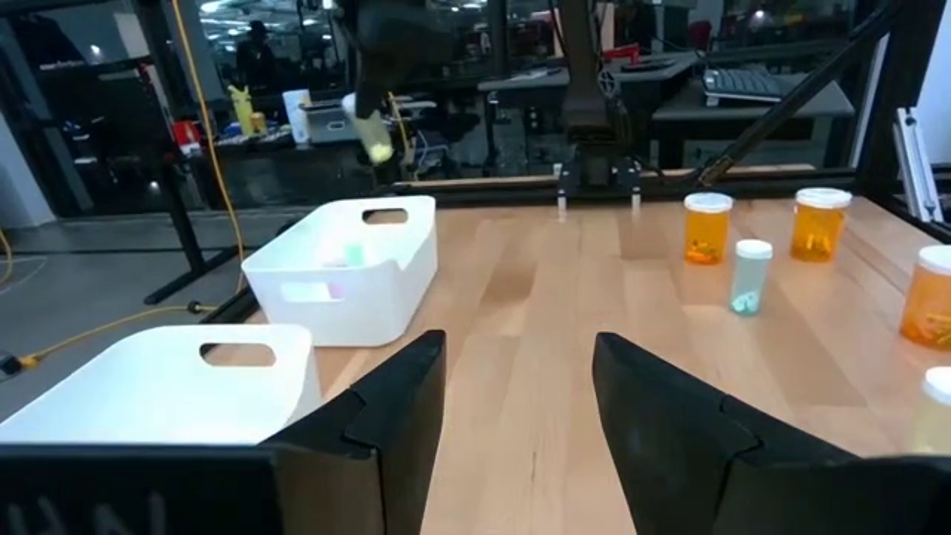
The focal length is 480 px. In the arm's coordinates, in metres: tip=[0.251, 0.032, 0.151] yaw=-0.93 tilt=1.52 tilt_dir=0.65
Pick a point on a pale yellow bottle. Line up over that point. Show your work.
Pale yellow bottle: at (926, 422)
Going straight down, the gripper lands: below the image
Offset right in the image ~ 0.238 m
Offset up in the image ~ 0.128 m
Image right, in the arm's axes = (cos(yaw), sin(yaw)) = (cos(-0.93), sin(-0.93)) = (0.598, -0.802)
Image up, in the arm's axes = (-sin(yaw), cos(yaw)) = (0.802, 0.598)
Move = offset right * image right + offset up * image up = 0.238 * (0.598, -0.802) + 0.128 * (0.802, 0.598) = (0.245, -0.114) m
Goal = tip + move = (0.251, 0.032) + (0.245, -0.114) = (0.496, -0.082) m
Length of the move = sqrt(0.245**2 + (-0.114)**2) = 0.270 m
Lined up already (within 0.02 m)? 0.270 >= 0.02, so no
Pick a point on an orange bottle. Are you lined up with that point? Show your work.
Orange bottle: at (926, 318)
Going straight down, the gripper lands: below the image
Offset right in the image ~ 0.314 m
Offset up in the image ~ 0.224 m
Image right, in the arm's axes = (cos(yaw), sin(yaw)) = (cos(-0.93), sin(-0.93)) = (0.598, -0.802)
Image up, in the arm's axes = (-sin(yaw), cos(yaw)) = (0.802, 0.598)
Move = offset right * image right + offset up * image up = 0.314 * (0.598, -0.802) + 0.224 * (0.802, 0.598) = (0.367, -0.118) m
Goal = tip + move = (0.251, 0.032) + (0.367, -0.118) = (0.618, -0.086) m
Length of the move = sqrt(0.367**2 + (-0.118)**2) = 0.386 m
Lined up (within 0.02 m)? 0.386 >= 0.02, so no
